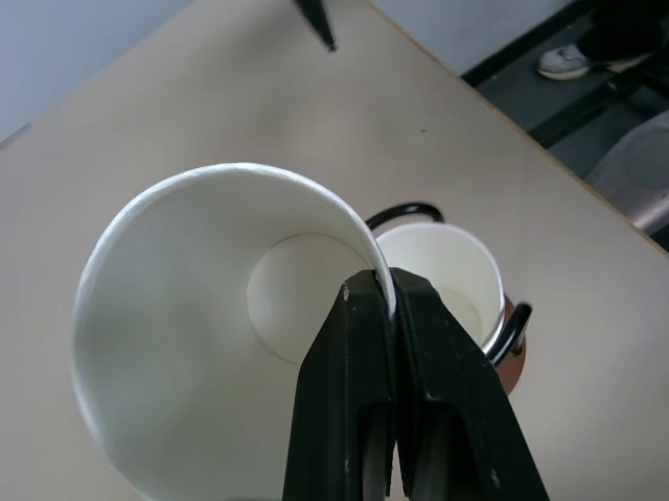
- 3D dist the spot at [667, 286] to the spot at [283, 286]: 25 centimetres.
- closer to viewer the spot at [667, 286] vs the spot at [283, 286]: The spot at [283, 286].
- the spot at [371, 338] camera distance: 7 centimetres.
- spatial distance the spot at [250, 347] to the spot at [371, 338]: 9 centimetres.
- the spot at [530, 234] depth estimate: 29 centimetres.
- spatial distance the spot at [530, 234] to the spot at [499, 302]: 13 centimetres.
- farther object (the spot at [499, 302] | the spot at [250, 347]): The spot at [499, 302].
